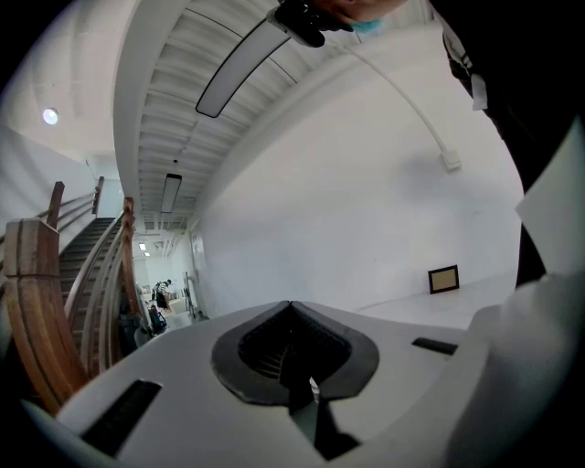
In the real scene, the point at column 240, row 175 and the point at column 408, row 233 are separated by 1.557 m, point to point.
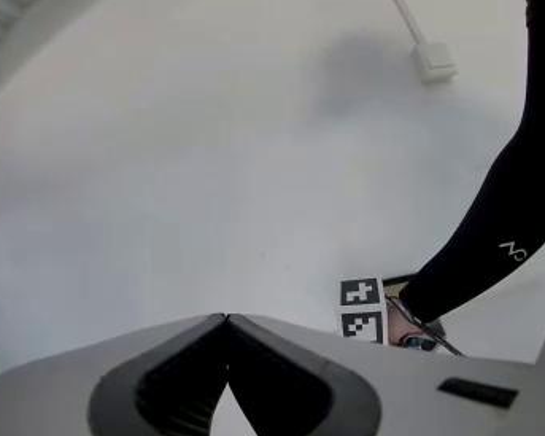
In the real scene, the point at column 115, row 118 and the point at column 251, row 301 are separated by 0.687 m, point to point.
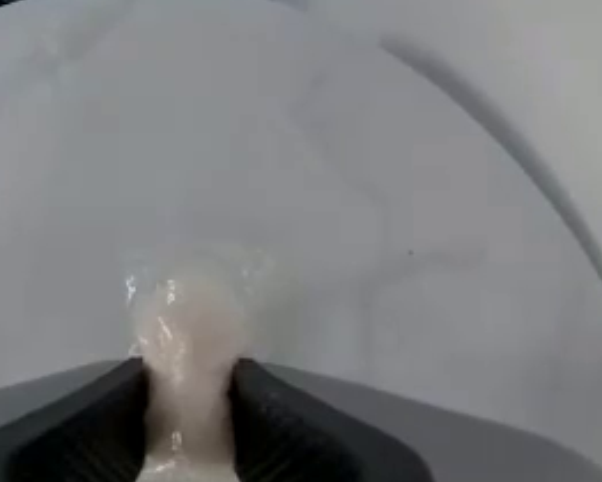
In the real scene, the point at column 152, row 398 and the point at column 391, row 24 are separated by 0.342 m, point to point.
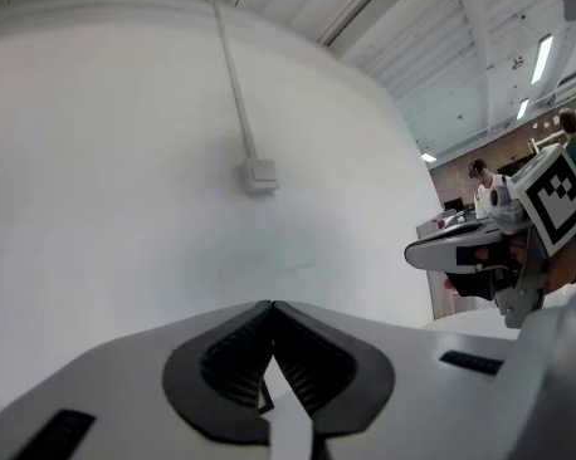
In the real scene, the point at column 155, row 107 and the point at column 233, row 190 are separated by 0.317 m, point to point.
